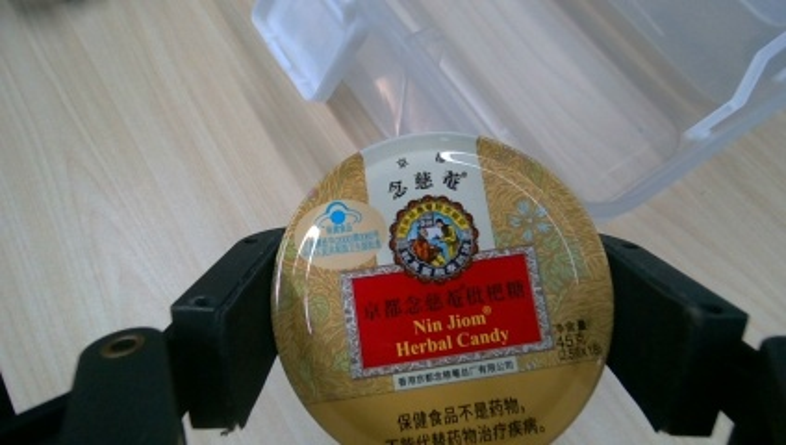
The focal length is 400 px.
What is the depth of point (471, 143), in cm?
8.1
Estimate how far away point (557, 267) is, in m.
0.08
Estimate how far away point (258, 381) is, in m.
0.08
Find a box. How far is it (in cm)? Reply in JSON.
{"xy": [618, 86], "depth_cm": 28.0}
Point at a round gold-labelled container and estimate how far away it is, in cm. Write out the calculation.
Pixel: (443, 301)
Edge pixels: (275, 289), (610, 289)
Apparent size = 610 - 275 = 335 px
True size ~ 6.6 cm
Depth = focal length * true size / apparent size = 400 * 6.6 / 335 = 7.9 cm
